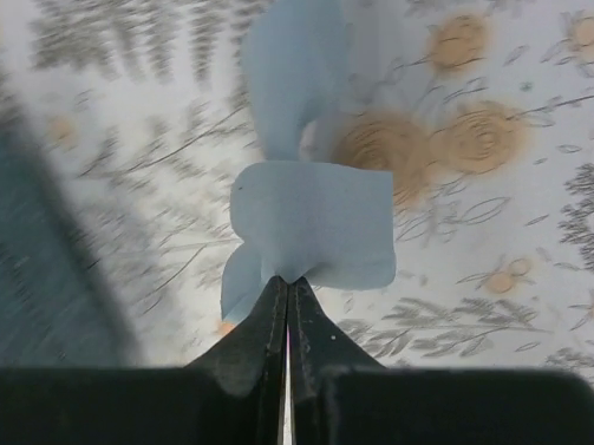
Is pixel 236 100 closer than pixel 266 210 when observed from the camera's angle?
No

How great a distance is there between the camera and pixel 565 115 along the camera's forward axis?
181mm

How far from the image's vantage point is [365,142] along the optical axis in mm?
199

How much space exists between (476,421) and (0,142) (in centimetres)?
23.2

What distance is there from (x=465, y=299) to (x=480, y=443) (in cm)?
20.2

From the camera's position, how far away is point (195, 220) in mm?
228

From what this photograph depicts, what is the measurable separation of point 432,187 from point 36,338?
185mm

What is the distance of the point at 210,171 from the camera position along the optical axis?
0.22 metres

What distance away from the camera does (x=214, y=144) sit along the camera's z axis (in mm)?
211

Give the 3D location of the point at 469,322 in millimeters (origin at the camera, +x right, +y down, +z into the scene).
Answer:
(84, 49, 224)

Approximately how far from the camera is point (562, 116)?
0.18 metres

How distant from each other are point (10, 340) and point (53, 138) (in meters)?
0.10

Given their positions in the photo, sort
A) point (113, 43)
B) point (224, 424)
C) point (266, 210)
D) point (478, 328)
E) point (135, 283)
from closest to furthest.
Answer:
point (224, 424) < point (266, 210) < point (113, 43) < point (478, 328) < point (135, 283)

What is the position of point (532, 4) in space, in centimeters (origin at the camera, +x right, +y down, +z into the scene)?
(8.6, -8.0, 16.9)

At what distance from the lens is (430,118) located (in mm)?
190

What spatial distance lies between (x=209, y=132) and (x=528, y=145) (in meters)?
0.14

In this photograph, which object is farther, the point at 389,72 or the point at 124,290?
the point at 124,290

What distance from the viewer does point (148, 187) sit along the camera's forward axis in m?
0.23

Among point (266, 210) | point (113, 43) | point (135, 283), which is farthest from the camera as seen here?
point (135, 283)

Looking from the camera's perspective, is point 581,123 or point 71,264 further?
point 71,264

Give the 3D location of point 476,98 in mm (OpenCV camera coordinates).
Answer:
(71, -49, 184)

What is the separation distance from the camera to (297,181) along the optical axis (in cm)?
17.2

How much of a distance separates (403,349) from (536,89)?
0.14m
